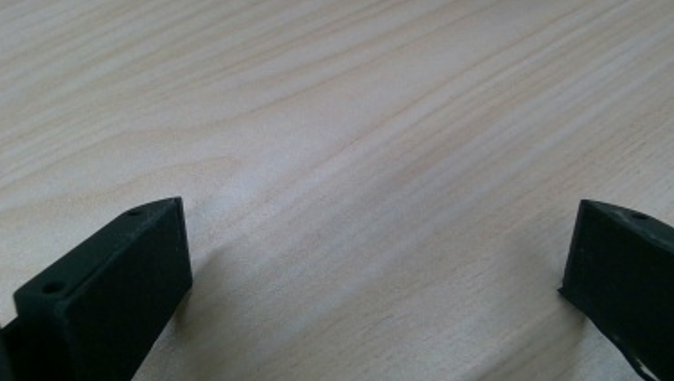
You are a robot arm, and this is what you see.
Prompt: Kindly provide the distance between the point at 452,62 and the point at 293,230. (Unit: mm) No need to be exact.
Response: My estimate is 77 mm.

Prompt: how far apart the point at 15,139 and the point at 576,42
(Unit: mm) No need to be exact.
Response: 183 mm or so.

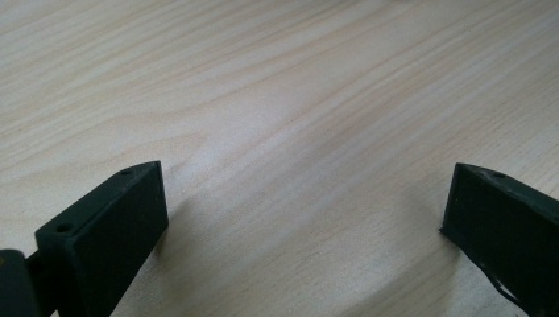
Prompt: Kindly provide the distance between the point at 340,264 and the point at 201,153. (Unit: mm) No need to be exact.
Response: My estimate is 64 mm.

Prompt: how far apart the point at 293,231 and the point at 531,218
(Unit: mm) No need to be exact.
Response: 62 mm or so.

